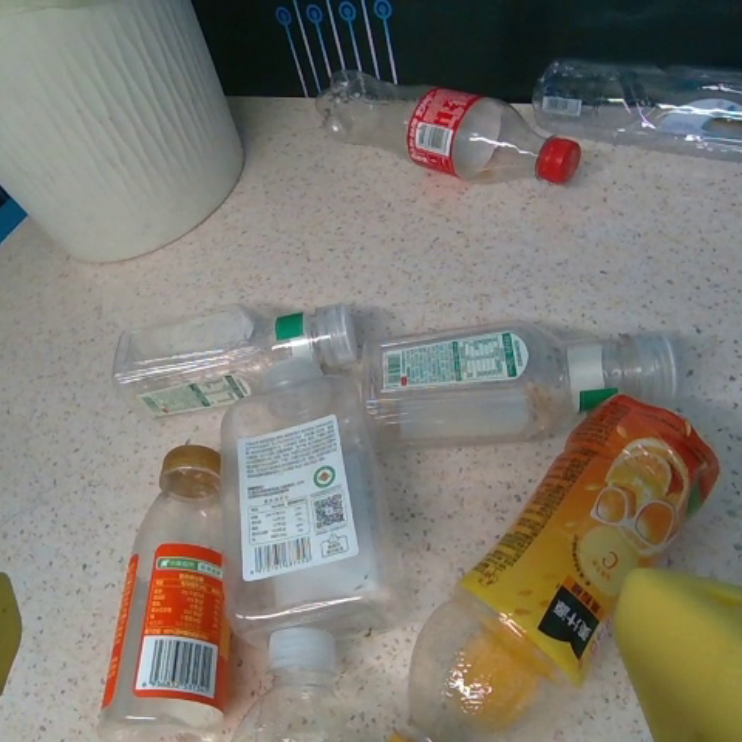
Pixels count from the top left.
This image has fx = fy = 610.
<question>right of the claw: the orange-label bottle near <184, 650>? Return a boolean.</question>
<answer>False</answer>
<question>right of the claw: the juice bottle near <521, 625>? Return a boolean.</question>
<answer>True</answer>
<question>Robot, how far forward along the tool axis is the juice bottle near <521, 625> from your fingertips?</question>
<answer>10.4 centimeters</answer>
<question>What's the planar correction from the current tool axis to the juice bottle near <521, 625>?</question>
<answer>Right 8.5 centimeters and down 12.3 centimeters</answer>
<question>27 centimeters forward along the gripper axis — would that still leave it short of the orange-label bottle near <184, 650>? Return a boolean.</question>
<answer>False</answer>
